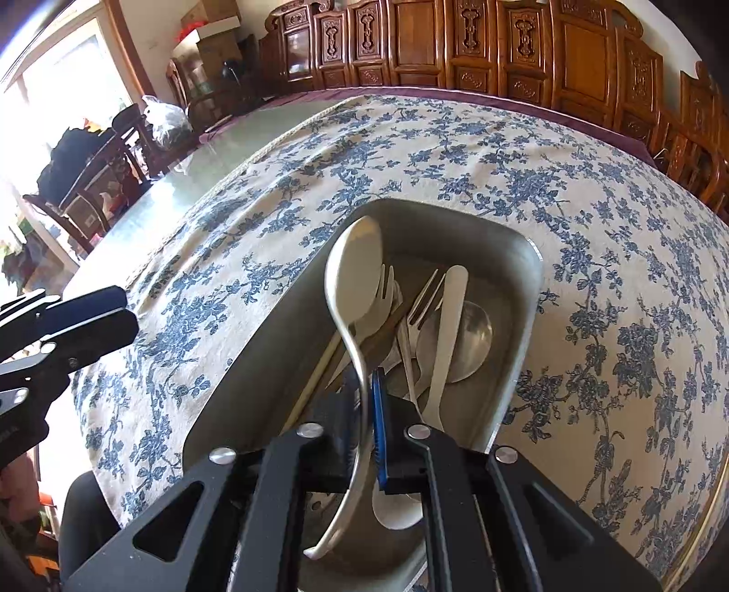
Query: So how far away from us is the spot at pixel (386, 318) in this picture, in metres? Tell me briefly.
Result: The camera sees the spot at pixel (386, 318) at a depth of 0.177 m.
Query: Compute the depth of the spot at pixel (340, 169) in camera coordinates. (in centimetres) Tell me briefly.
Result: The spot at pixel (340, 169) lies at roughly 31.3 cm from the camera.
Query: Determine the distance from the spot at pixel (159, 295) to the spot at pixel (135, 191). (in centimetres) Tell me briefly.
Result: The spot at pixel (159, 295) and the spot at pixel (135, 191) are 99.3 cm apart.
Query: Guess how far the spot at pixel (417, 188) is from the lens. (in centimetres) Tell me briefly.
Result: The distance from the camera to the spot at pixel (417, 188) is 26.7 cm.
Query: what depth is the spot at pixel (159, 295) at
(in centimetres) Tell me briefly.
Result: In this image, the depth of the spot at pixel (159, 295) is roughly 25.9 cm.
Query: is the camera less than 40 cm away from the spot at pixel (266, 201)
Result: Yes.
